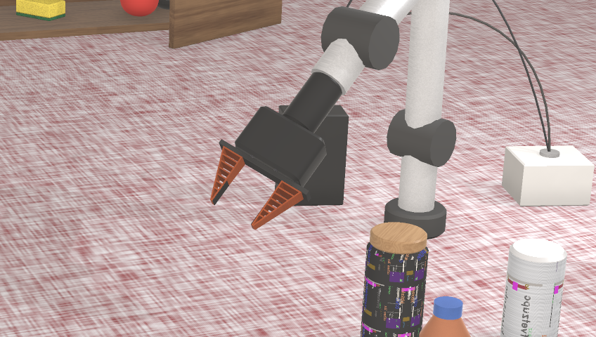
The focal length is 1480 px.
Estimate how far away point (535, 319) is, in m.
1.694
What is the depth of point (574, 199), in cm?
219.7
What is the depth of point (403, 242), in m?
1.635
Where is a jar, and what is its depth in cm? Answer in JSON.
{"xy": [394, 281], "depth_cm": 164.6}
